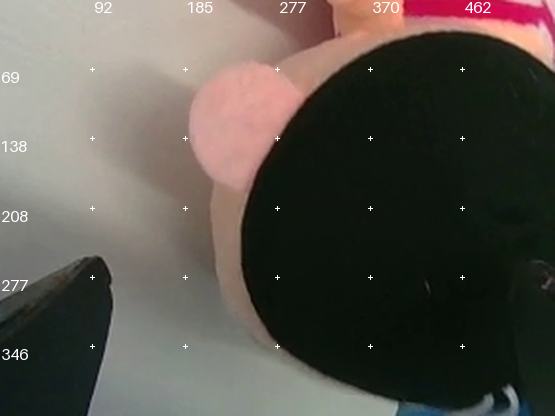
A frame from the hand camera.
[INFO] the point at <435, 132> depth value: 16.1cm.
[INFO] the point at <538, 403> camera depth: 13.0cm.
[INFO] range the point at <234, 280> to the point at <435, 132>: 5.8cm.
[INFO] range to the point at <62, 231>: 20.1cm.
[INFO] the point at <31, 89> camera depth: 19.6cm.
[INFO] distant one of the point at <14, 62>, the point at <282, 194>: The point at <14, 62>.
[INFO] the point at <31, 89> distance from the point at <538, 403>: 14.3cm.
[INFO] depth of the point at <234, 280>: 17.8cm.
